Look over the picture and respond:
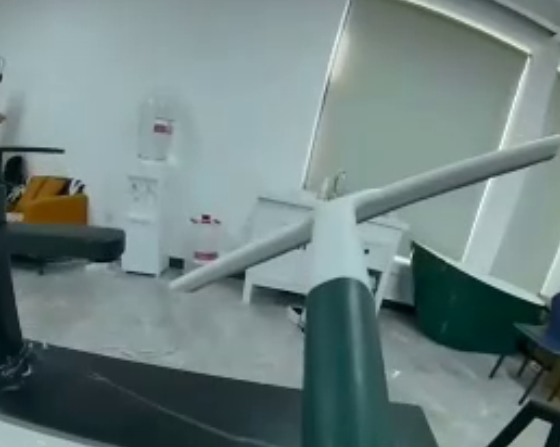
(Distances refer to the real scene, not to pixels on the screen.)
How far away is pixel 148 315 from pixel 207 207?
1.190m

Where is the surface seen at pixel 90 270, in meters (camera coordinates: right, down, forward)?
(-1.638, 0.305, 2.802)

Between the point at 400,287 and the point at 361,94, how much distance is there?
5.745 feet

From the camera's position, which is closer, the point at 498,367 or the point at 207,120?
the point at 498,367

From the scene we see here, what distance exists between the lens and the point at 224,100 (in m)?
2.934

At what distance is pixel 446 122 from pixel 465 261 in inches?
52.29

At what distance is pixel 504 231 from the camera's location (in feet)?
9.143

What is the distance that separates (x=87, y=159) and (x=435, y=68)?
3130mm

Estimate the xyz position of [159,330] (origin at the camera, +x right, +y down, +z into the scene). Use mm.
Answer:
(-750, 603, 1941)

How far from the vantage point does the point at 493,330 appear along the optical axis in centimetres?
212.8

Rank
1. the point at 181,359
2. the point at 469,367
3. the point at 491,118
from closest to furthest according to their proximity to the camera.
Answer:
1. the point at 181,359
2. the point at 469,367
3. the point at 491,118

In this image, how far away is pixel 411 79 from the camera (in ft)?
9.178

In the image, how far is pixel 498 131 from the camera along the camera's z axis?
2755mm

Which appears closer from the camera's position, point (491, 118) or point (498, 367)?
point (498, 367)

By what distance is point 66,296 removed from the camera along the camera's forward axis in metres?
2.266

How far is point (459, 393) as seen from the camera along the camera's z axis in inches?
63.43

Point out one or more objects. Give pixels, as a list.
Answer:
- pale blade (387,202)
- dark green handle (350,439)

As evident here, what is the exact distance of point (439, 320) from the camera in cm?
227.7
